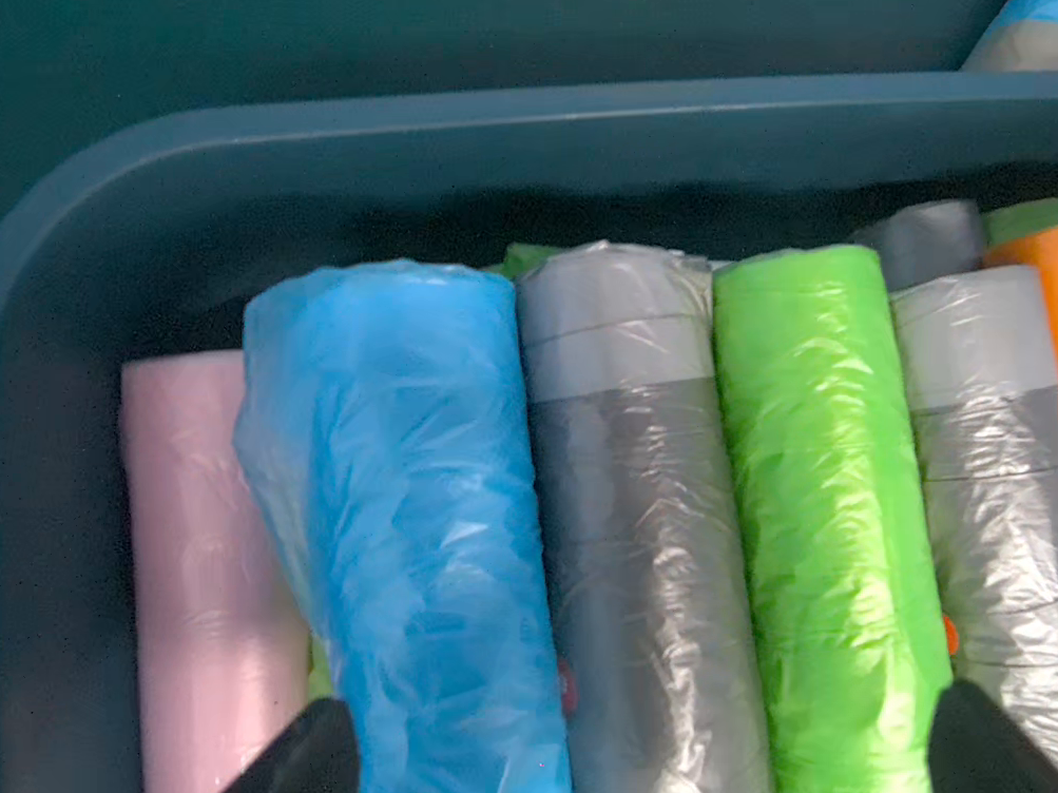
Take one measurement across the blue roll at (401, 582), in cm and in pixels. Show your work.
True span ≈ 4.5 cm
Opposite edges: (297, 595), (543, 566)
Apparent span = √((543 − 297)² + (595 − 566)²) = 248 px
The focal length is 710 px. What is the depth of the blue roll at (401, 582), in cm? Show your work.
Distance from the camera = focal length × true span / apparent span = 710 × 4.5 / 248 = 12.9 cm
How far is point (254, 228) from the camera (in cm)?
18.1
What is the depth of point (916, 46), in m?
0.27
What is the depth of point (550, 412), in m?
0.15
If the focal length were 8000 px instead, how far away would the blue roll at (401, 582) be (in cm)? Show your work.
Distance from the camera = focal length × true span / apparent span = 8000 × 4.5 / 248 = 145.2 cm
